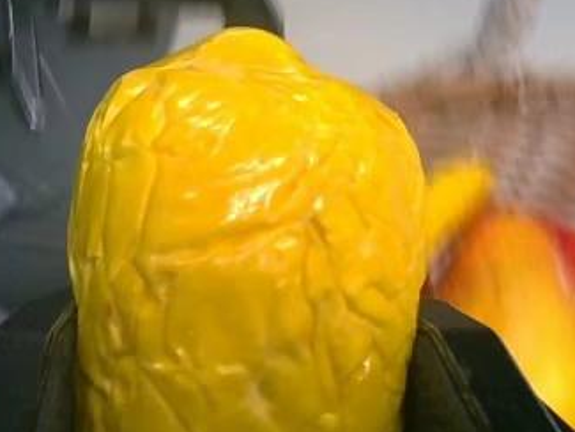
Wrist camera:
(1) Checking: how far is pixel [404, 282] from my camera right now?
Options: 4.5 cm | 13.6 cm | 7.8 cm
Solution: 7.8 cm
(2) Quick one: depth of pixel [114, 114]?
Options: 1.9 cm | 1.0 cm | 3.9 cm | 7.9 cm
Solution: 7.9 cm
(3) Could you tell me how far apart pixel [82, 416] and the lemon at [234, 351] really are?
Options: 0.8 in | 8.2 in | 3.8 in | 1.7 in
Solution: 0.8 in
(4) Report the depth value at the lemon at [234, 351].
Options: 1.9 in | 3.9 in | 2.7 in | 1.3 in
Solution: 2.7 in
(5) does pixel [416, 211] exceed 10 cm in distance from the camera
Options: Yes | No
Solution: No
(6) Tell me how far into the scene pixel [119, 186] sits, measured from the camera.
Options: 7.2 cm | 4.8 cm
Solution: 7.2 cm
